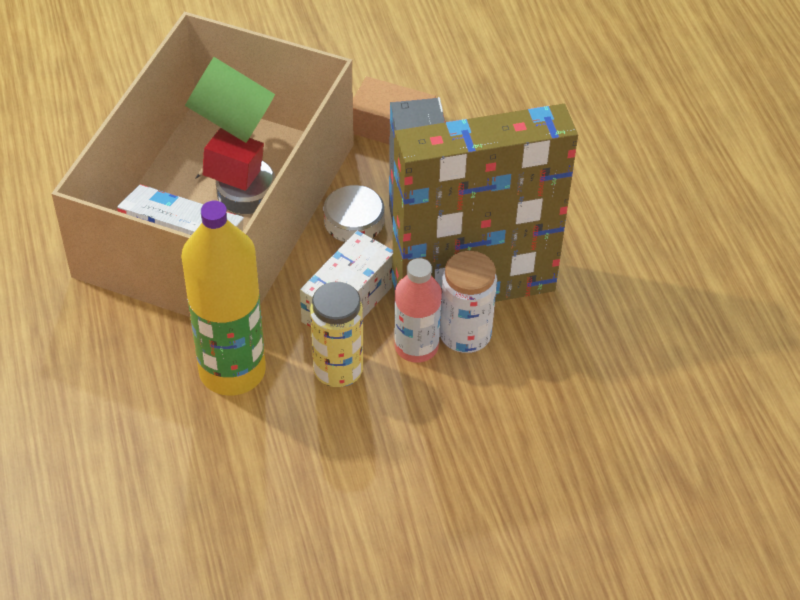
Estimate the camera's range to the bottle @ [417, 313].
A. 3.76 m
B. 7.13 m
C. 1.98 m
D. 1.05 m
C
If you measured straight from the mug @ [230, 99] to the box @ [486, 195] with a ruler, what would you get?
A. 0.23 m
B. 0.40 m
B
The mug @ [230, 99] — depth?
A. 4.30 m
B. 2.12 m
B
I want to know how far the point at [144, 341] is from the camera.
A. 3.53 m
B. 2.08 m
B
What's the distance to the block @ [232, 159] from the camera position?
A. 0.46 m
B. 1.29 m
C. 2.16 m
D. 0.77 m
C
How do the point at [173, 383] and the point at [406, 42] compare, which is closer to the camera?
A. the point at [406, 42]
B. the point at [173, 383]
B
